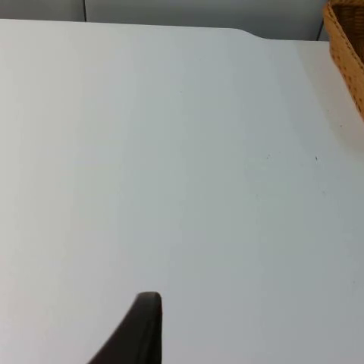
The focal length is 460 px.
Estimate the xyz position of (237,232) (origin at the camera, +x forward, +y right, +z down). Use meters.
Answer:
(0.492, 0.059, 0.054)

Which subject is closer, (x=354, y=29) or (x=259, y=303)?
(x=259, y=303)

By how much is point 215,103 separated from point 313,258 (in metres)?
0.263

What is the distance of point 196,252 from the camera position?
47.2 cm

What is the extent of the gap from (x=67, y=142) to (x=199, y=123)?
0.559 ft

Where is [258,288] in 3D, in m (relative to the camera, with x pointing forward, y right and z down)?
(0.449, 0.075, 0.103)

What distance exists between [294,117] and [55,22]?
40.8 centimetres

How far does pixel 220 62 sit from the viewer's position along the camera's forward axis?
0.708m

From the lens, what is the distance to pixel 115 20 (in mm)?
815

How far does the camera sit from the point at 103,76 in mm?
664

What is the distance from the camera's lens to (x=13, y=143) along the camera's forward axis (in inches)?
22.07

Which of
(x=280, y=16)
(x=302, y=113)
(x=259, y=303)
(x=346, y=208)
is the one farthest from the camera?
(x=280, y=16)

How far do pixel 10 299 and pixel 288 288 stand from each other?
0.261 metres

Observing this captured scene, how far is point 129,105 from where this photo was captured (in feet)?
2.047

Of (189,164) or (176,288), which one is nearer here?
(176,288)

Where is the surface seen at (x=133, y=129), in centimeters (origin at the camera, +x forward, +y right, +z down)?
(59.3, -6.2, -6.7)

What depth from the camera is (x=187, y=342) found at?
1.340 feet

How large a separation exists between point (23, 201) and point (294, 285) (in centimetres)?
29.4

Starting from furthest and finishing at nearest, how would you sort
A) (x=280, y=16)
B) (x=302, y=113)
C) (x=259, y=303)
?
(x=280, y=16), (x=302, y=113), (x=259, y=303)

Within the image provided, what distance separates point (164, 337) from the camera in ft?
1.346

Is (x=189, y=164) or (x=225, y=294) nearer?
(x=225, y=294)

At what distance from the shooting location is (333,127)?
2.032 feet

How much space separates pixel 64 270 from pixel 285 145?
1.022 feet
